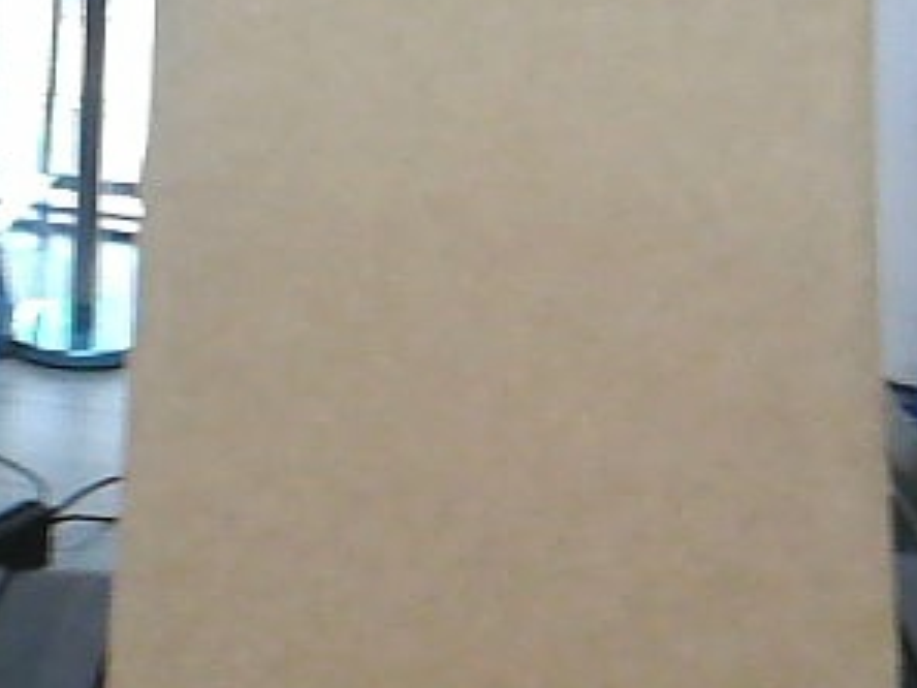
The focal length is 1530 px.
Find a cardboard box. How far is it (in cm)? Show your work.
Location: (515, 172)
Endpoints: (144, 297), (875, 297)
Size in pixels = 875 - 144 = 731 px
Physical size ≈ 4.4 cm
Depth = focal length · physical size / size in pixels = 1530 · 4.4 / 731 = 9.2 cm
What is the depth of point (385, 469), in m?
0.089
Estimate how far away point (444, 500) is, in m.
0.089
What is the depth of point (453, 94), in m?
0.092
